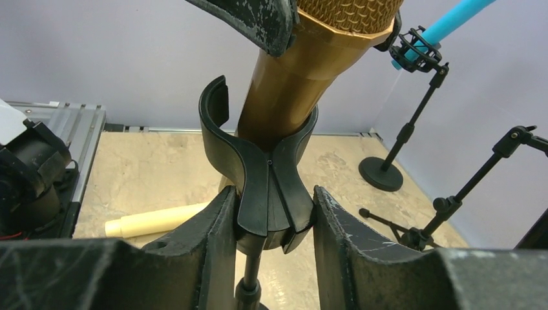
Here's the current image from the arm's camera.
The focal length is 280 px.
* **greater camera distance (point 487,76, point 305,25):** point 487,76
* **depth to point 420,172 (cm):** 73
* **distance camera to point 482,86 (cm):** 58
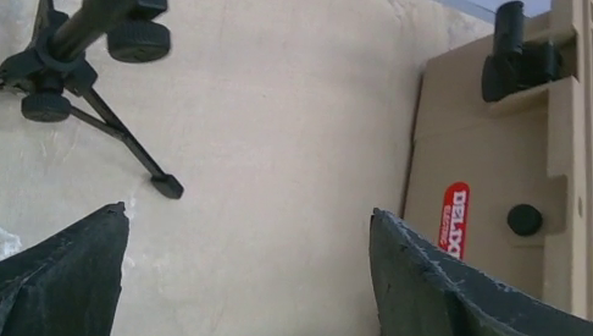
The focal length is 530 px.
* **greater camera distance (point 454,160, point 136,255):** point 454,160
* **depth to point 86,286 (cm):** 11
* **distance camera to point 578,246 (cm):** 35
